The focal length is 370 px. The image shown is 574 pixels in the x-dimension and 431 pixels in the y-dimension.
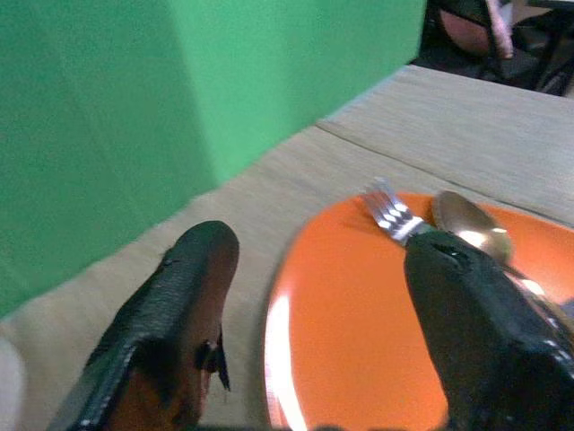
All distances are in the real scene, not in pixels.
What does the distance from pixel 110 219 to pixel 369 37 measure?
33.7 cm

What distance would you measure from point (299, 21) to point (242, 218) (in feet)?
0.598

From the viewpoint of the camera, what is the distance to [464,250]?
0.082m

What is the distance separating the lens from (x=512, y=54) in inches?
41.65

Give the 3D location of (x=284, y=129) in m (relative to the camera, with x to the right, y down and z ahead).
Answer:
(-0.005, -0.087, 0.371)

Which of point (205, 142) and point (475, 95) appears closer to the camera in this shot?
point (205, 142)

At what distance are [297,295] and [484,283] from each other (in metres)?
0.164

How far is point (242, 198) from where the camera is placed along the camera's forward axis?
0.319m

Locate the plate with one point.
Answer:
[359,314]

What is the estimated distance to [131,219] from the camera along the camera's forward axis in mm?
280

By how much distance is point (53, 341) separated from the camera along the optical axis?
0.231 meters

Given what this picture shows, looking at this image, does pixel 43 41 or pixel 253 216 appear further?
pixel 253 216

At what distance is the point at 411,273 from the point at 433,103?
0.382 m

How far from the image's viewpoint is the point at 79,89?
0.702ft

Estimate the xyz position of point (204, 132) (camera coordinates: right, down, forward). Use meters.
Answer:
(-0.069, -0.068, 0.297)

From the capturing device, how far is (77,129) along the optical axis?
0.223 m

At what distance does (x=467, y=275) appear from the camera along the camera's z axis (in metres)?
0.073

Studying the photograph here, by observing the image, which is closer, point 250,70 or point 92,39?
point 92,39
